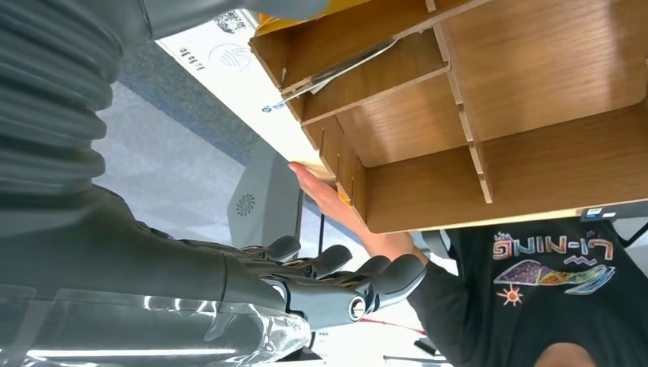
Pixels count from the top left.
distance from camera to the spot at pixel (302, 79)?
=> 19.9 cm from the camera.
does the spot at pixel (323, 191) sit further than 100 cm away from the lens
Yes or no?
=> no
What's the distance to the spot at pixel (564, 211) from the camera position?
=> Depth: 20.9 cm.
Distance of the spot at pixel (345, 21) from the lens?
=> That's 20.0 cm.
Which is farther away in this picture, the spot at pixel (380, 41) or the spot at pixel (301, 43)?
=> It's the spot at pixel (301, 43).
